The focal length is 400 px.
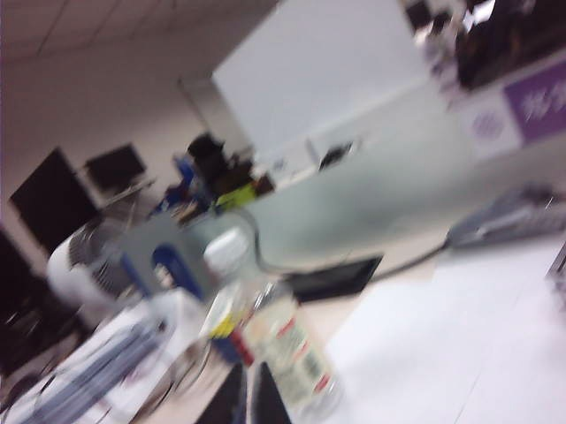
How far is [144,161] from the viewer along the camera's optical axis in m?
4.57

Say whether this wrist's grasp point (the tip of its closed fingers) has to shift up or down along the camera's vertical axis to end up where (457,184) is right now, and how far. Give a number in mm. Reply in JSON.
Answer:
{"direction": "up", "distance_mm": 76}

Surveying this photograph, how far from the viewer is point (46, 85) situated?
4.13 metres

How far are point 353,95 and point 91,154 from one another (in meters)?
4.12

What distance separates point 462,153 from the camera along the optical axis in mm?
570

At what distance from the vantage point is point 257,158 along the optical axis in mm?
1102

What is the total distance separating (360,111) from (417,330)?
0.46m

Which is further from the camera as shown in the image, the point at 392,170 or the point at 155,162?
the point at 155,162

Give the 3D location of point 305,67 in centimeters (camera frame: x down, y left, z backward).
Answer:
(-28.8, -3.5, -80.9)

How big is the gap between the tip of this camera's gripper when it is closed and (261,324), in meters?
0.30

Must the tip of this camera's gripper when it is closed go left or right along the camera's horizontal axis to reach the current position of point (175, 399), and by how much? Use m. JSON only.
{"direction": "left", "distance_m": 0.161}

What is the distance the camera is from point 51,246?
165.1 cm

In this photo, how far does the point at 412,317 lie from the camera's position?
0.48 metres

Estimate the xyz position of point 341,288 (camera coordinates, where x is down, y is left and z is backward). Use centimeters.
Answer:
(12.2, -8.4, -62.8)

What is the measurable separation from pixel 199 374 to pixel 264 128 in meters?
0.59

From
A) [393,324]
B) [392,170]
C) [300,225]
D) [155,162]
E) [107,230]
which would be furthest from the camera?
[155,162]

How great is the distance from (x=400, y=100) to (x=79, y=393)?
2.457 feet

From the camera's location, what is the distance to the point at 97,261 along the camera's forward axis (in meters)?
1.02

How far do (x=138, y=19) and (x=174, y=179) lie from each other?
1.82m

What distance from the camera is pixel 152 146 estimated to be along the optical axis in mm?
4682

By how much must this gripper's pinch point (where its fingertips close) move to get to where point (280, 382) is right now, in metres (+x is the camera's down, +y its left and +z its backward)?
(0.135, -0.002, -0.308)

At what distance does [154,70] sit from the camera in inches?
193.62

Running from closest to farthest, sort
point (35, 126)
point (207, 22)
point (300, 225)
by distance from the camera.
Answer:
1. point (300, 225)
2. point (35, 126)
3. point (207, 22)

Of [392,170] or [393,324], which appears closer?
[393,324]

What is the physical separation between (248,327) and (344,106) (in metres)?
0.54

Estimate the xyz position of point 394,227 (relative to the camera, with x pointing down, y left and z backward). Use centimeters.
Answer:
(2.9, -18.4, -69.4)

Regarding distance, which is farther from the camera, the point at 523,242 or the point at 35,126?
the point at 35,126
